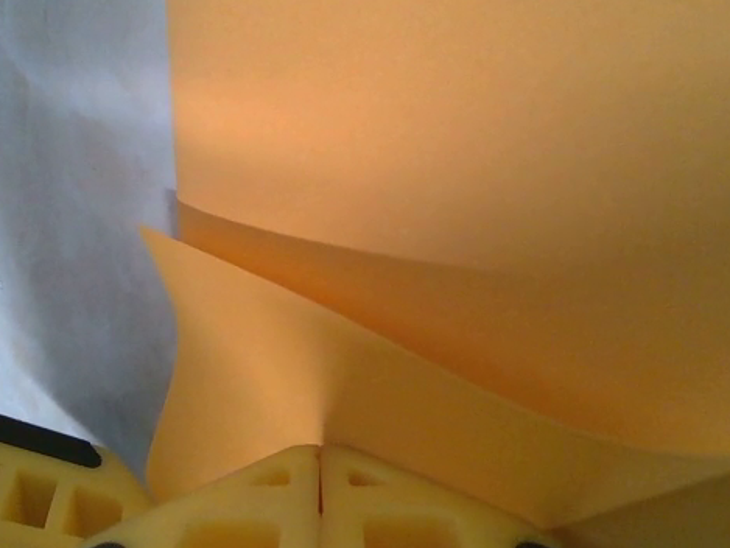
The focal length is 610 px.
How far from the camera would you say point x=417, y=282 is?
Approximately 7.4 cm.
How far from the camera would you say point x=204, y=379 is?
Approximately 11.2 cm.
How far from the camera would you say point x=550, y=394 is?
Approximately 6.7 cm.
